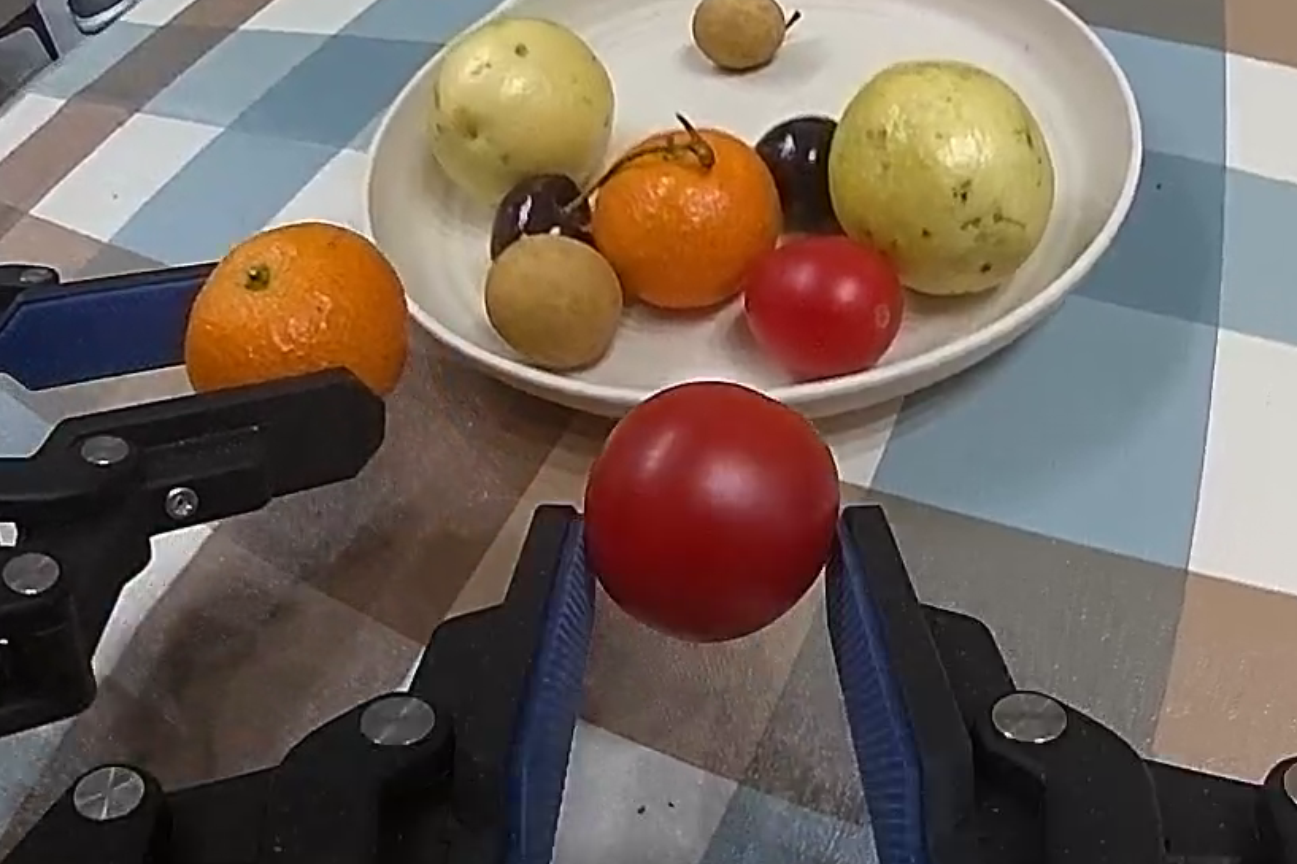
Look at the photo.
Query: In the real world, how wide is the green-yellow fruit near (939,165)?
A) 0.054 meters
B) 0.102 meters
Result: A
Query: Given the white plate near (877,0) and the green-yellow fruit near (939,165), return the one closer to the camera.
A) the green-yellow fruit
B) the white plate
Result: A
